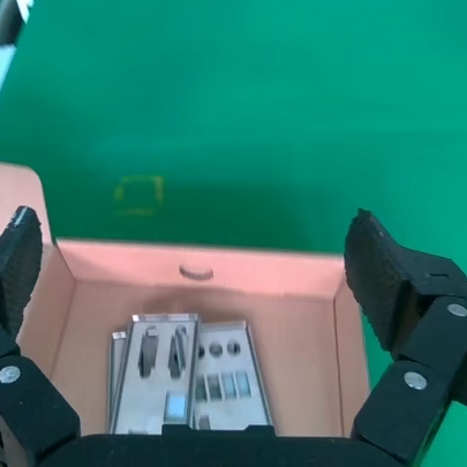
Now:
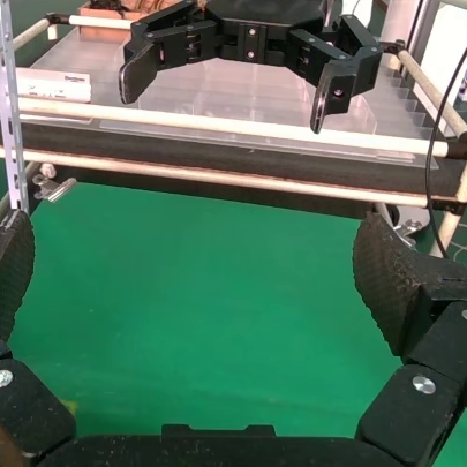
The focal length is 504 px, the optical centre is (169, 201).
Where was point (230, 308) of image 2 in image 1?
[326, 46]
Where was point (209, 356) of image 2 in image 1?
[316, 103]
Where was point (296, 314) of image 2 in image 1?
[416, 38]
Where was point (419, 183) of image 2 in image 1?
out of view
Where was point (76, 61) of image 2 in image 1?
out of view
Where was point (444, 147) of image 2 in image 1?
out of view
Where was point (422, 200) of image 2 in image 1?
out of view
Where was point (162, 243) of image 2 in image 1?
out of view
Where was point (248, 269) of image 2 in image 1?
out of view
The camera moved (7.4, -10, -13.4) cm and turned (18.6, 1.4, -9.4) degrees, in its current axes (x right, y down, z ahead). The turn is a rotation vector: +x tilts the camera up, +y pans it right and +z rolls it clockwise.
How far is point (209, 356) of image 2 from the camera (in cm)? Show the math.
In image 1: (316, 103)
Lens distortion: small
With the camera's turn undone = (316, 103) rotated by (-18.6, -1.4, 9.4) degrees = (303, 292)
Disparity in x = 303 - 209 = 94 px
Pixels from centre = 303 - 169 = 134 px
Depth = (focal length * move right - pixels from centre * move ahead) / disparity = (504 * 7.4 - 134 * (-13.4)) / 94 = (3729.6 - (-1795.6)) / 94 = 5525.2 / 94 = 58.8 cm
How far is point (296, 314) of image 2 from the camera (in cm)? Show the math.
In image 1: (416, 38)
Lens distortion: small
With the camera's turn undone = (416, 38) rotated by (-18.6, -1.4, 9.4) degrees = (401, 246)
Disparity in x = 401 - 296 = 105 px
Pixels from centre = 401 - 169 = 232 px
Depth = (focal length * move right - pixels from centre * move ahead) / disparity = (504 * 7.4 - 232 * (-13.4)) / 105 = (3729.6 - (-3108.8)) / 105 = 6838.4 / 105 = 65.1 cm
